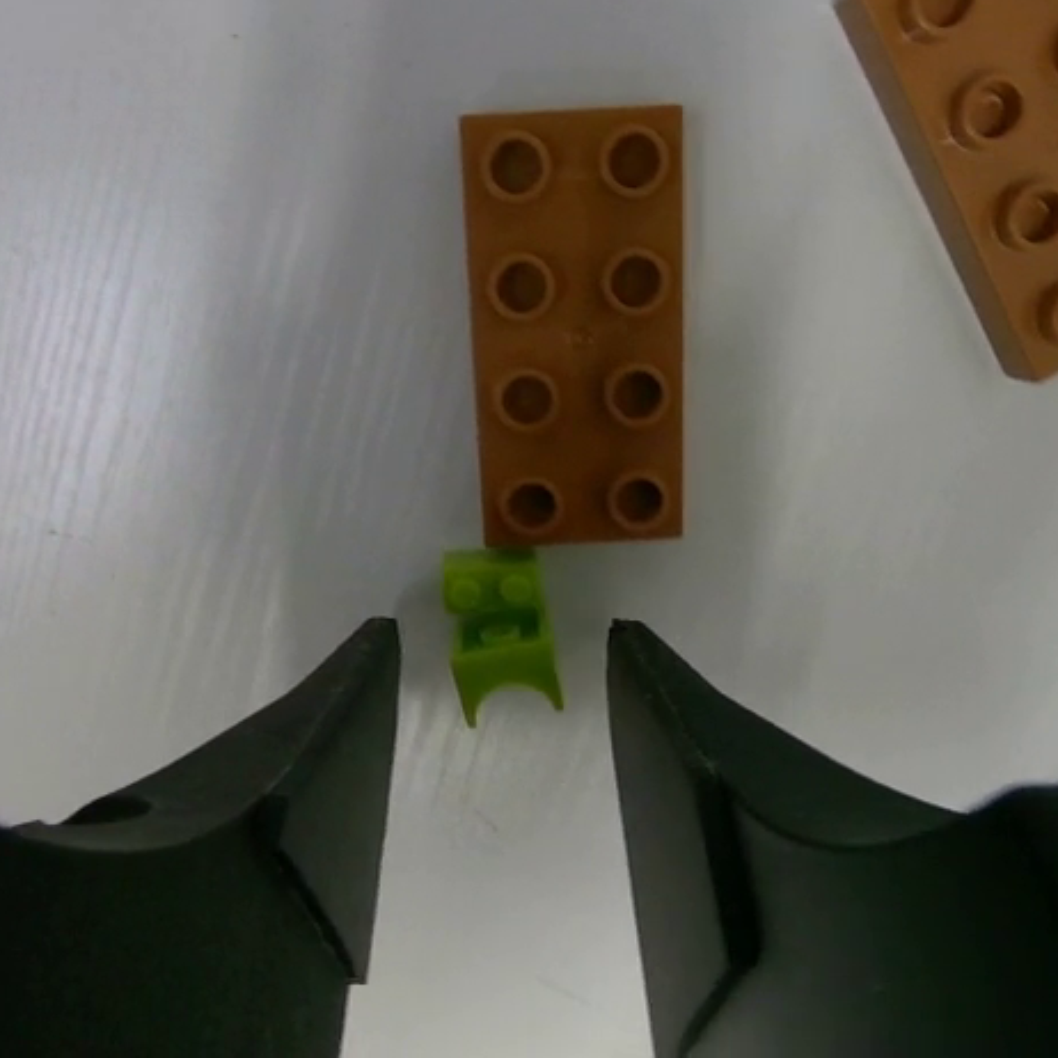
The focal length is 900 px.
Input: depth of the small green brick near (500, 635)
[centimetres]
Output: 14.6
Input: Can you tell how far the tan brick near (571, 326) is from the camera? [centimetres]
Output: 13.1
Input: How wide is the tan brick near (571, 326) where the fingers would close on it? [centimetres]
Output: 3.1
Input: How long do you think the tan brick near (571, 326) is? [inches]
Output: 2.4
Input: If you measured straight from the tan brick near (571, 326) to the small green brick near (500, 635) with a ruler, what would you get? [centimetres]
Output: 5.0
